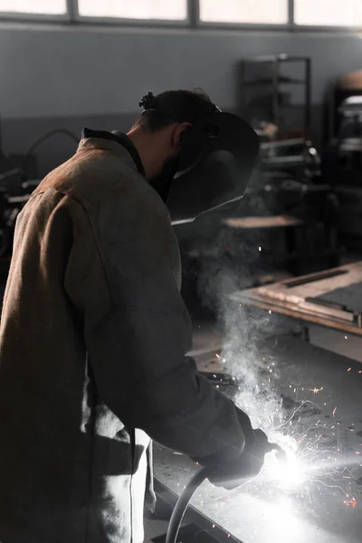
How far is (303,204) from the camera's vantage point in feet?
18.2

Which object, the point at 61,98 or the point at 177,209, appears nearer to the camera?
the point at 177,209

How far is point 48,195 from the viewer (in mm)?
1054

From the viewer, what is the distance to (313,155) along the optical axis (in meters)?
6.04

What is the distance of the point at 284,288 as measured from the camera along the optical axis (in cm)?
265

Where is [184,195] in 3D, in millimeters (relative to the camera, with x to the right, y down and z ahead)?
(6, -148, 1249)

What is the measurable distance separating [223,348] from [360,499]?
912 millimetres

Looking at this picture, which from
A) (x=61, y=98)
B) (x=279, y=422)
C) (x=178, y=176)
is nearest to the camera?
(x=178, y=176)

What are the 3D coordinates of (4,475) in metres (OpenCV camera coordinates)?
(-0.32, 0.37, 1.14)

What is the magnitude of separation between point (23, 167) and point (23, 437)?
184 inches

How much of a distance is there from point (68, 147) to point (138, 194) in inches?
207

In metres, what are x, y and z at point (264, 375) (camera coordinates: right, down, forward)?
(0.27, 0.33, 2.05)

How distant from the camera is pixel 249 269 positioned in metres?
4.88

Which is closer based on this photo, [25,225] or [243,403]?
[25,225]

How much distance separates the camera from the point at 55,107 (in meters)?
5.86

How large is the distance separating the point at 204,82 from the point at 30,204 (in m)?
6.01

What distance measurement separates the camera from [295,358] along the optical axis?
220 cm

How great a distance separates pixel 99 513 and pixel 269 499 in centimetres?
54

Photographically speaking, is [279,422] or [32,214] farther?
[279,422]

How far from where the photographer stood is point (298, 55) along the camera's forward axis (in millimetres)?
7504

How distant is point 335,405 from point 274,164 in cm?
426

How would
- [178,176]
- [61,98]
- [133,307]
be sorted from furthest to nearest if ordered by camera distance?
[61,98] → [178,176] → [133,307]

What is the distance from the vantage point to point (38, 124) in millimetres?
5789
